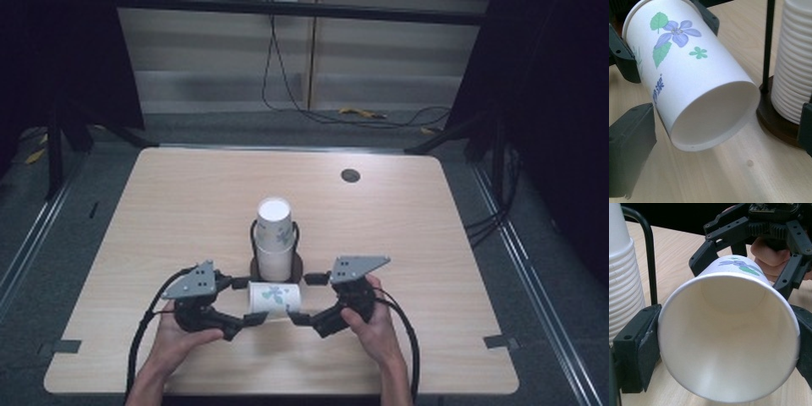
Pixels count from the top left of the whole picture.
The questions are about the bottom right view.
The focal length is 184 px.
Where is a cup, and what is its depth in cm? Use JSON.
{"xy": [727, 343], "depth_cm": 11.8}
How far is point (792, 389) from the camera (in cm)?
17.4
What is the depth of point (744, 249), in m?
0.216
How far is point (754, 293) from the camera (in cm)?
13.8
